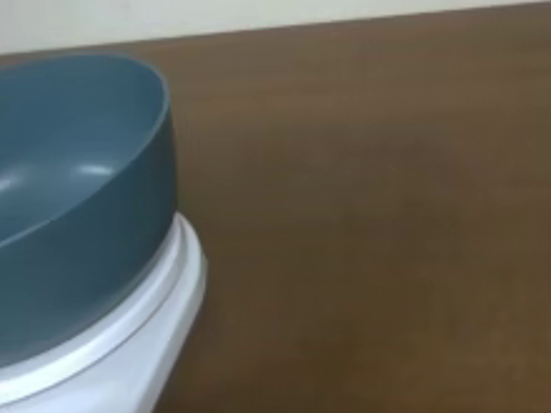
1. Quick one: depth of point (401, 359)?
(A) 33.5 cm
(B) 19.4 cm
A
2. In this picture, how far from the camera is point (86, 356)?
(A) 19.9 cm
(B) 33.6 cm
B
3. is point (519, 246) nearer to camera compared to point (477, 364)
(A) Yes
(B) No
B
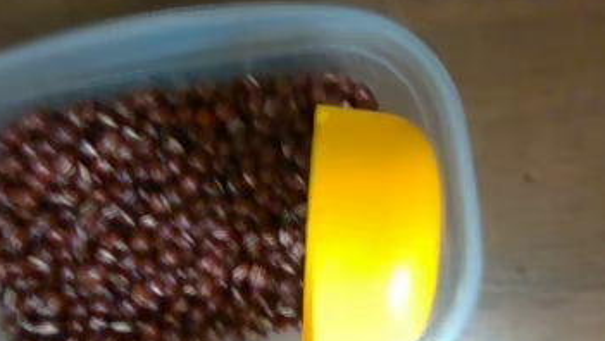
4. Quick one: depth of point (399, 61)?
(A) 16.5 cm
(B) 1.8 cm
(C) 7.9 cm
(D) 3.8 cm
A
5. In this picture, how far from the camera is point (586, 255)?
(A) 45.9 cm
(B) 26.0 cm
B
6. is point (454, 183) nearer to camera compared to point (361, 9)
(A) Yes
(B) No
A
